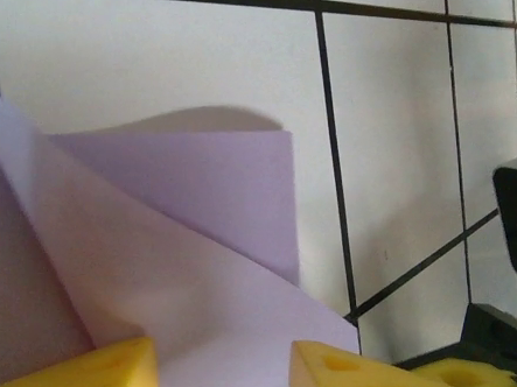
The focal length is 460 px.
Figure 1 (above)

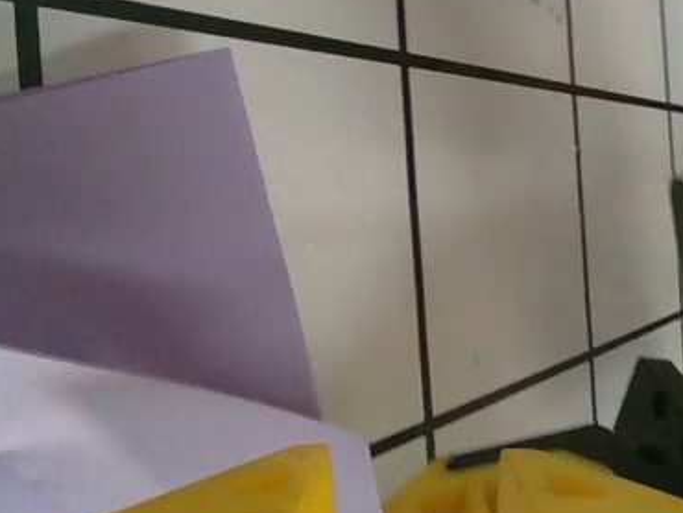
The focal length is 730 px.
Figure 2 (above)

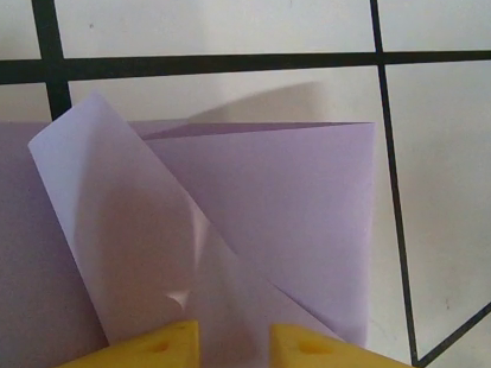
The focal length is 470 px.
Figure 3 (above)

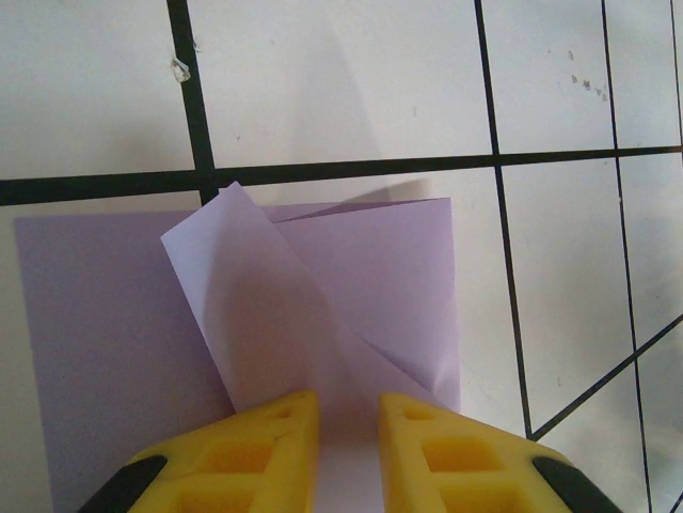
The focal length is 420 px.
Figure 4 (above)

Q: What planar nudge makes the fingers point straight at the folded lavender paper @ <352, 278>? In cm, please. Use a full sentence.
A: The lateral and vertical move bringing the gripper in line with the folded lavender paper @ <352, 278> is 0.2 centimeters to the right and 2.5 centimeters up.
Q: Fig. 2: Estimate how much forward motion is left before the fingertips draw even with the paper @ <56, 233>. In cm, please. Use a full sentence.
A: Along where the gripper points, the separation between its tips and the paper @ <56, 233> is 4.1 centimeters.
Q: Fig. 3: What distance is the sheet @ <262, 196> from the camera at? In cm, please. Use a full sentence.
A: The distance between the lens and the sheet @ <262, 196> is 10.4 centimeters.
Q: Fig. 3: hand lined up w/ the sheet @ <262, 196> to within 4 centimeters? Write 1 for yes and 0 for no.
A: 1
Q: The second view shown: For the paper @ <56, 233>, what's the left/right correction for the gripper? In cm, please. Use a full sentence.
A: The arm's lateral step to align the jaws with the paper @ <56, 233> is 6.1 centimeters to the left.
